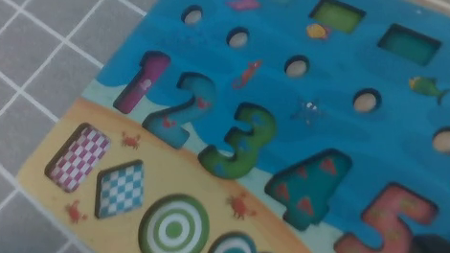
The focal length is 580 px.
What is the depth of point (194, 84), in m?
0.296
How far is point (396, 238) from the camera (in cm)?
23.2
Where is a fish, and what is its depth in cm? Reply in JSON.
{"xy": [425, 86], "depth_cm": 25.3}
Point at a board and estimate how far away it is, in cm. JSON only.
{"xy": [293, 121], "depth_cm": 26.8}
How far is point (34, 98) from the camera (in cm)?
33.1
